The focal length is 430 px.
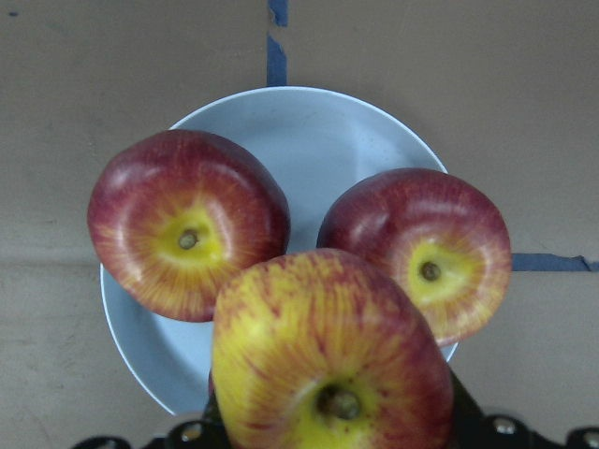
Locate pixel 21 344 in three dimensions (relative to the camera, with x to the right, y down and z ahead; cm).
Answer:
(-15.3, 6.6, 23.1)

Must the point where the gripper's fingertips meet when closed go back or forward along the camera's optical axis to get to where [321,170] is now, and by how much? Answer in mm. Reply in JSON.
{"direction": "forward", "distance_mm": 62}

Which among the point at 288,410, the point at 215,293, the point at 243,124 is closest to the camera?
the point at 288,410

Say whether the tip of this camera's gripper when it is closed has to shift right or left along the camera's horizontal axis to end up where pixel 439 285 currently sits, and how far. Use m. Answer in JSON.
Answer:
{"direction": "right", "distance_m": 0.041}

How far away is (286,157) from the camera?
0.220 m

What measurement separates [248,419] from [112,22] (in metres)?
0.196

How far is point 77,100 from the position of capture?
215 mm

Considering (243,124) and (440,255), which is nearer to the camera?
(440,255)

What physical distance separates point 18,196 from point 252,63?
137 mm

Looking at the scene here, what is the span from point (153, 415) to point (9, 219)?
0.130 metres

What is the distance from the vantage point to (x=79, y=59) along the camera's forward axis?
21.2 centimetres

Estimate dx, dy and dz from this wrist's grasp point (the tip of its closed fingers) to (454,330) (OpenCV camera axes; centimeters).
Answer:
(4.6, -1.8, 0.6)

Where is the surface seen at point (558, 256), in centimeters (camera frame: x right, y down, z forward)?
(14.1, 2.0, 24.1)

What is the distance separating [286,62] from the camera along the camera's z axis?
0.713 ft

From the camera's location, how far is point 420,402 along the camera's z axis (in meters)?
0.113

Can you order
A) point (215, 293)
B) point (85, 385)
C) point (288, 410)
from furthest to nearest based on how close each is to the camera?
1. point (85, 385)
2. point (215, 293)
3. point (288, 410)

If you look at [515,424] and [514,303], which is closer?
[515,424]

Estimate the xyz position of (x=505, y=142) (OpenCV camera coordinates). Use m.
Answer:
(0.107, -0.042, 0.229)

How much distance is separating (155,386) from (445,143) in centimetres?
19.5

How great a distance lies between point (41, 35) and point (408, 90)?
184 millimetres

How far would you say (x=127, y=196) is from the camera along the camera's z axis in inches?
6.14

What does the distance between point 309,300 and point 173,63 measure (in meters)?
0.159

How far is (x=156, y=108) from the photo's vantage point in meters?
0.217

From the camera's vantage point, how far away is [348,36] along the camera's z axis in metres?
0.217

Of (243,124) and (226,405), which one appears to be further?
(243,124)

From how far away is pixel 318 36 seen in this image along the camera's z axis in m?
0.216

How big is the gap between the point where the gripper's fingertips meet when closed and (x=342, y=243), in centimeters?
5.3
